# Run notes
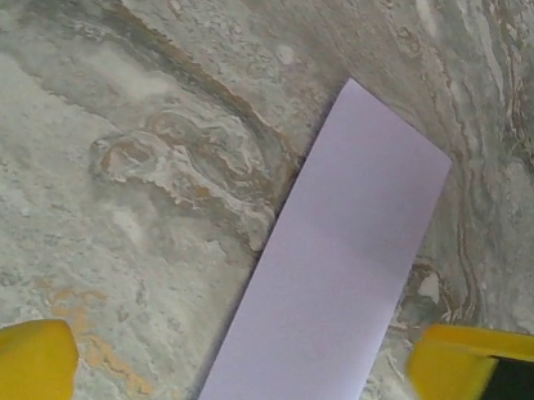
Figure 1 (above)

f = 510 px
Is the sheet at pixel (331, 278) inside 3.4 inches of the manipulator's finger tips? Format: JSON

{"value": false}

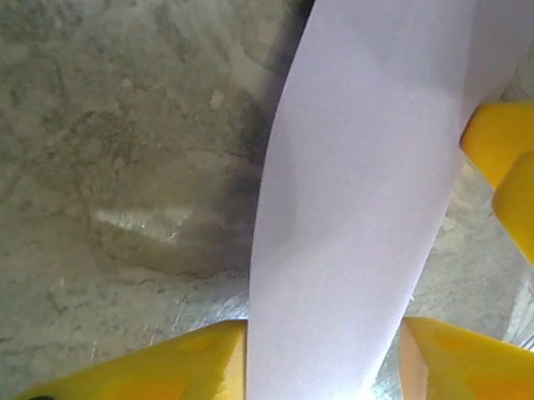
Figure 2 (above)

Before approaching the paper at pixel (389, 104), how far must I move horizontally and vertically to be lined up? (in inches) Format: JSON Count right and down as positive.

{"right_in": 0.5, "down_in": -1.3}

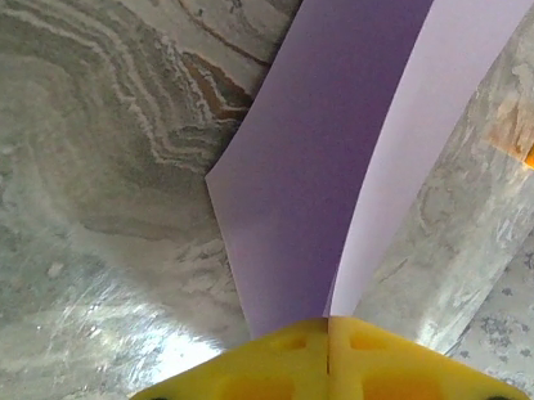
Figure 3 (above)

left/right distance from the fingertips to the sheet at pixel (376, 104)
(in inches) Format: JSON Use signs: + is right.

{"right_in": 0.3}

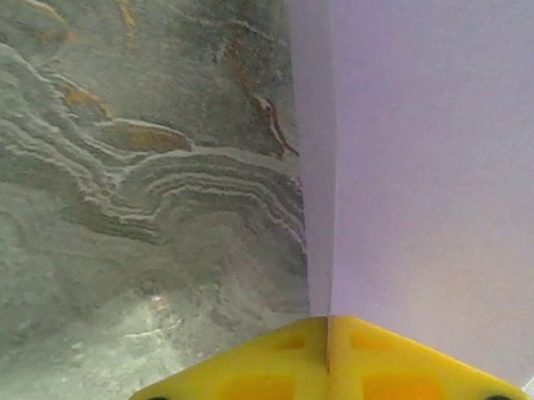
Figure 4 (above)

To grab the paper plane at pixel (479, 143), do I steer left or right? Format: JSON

{"value": "right"}

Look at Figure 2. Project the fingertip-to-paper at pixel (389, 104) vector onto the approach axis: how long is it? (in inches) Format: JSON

{"value_in": 1.4}

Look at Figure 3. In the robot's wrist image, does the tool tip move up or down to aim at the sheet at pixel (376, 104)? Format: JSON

{"value": "up"}

